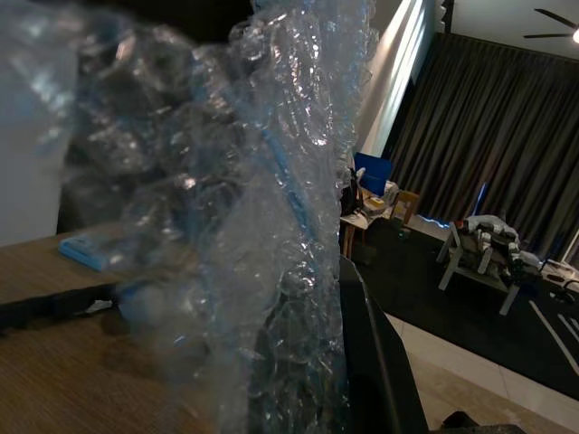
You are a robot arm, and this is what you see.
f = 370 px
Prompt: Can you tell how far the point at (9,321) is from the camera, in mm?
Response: 343 millimeters

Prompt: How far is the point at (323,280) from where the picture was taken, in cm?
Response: 7.7 centimeters

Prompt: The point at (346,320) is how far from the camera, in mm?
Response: 75 millimeters

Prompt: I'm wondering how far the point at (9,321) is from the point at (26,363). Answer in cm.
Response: 4.4 centimeters

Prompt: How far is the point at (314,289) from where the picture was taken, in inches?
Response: 3.0 inches

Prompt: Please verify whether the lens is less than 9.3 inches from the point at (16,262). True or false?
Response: false

